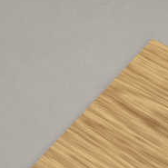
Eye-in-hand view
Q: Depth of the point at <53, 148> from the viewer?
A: About 0.251 m from the camera.
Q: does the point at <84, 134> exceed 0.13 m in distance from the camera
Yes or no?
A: Yes
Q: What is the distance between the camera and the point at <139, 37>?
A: 0.336 m from the camera.
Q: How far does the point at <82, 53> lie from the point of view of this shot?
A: About 0.320 m from the camera.
